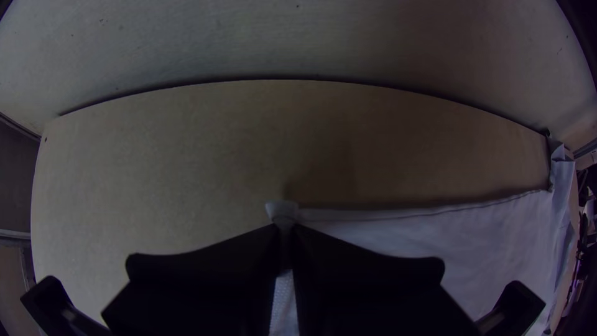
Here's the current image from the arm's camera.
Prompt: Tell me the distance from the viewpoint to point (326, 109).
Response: 13.8 cm

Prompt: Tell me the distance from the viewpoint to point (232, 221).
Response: 11.9 cm

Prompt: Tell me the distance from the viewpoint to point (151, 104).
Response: 13.8 cm

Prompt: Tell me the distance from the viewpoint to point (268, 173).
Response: 12.6 cm

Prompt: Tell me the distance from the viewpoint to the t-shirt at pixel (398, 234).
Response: 11.9 cm

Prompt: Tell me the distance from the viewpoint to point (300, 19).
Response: 10.8 cm

